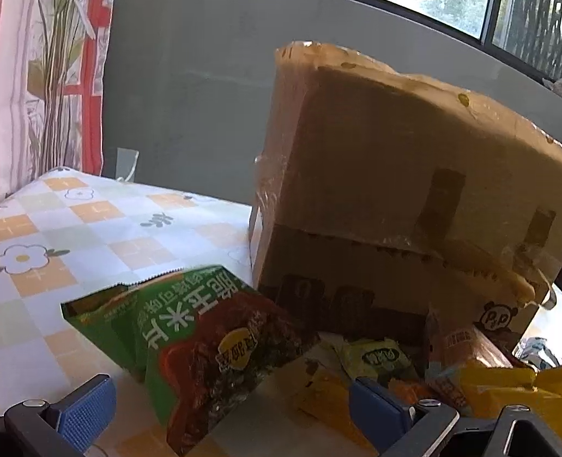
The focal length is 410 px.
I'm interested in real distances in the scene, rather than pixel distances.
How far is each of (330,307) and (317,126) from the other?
15.0cm

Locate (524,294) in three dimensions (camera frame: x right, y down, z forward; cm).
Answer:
(19.7, 4.5, 28.2)

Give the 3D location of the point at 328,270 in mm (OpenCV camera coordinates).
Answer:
(38, 32, 320)

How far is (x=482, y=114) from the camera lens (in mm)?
268

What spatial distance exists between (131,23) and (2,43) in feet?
3.39

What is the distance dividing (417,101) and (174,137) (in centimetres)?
133.7

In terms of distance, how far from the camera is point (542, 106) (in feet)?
5.29

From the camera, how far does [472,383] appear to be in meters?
0.22

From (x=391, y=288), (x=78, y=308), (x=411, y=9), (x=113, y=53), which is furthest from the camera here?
(x=411, y=9)

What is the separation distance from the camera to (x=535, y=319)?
19.12 inches

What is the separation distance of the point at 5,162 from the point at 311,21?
4.022 ft

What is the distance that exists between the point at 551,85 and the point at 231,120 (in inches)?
62.29

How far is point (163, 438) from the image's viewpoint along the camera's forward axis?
214 mm

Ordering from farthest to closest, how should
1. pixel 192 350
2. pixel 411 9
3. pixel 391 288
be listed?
pixel 411 9 > pixel 391 288 > pixel 192 350

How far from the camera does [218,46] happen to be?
4.469 feet

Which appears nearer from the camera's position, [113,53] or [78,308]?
[78,308]

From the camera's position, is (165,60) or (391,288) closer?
(391,288)

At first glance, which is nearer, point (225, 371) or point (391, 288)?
point (225, 371)

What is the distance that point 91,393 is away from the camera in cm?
10.6

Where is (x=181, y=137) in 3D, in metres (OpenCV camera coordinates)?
(-0.368, -0.352, 1.486)

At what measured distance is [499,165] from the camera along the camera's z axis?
0.935ft

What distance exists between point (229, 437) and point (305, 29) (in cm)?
144.9

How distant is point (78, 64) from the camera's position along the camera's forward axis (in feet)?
2.05
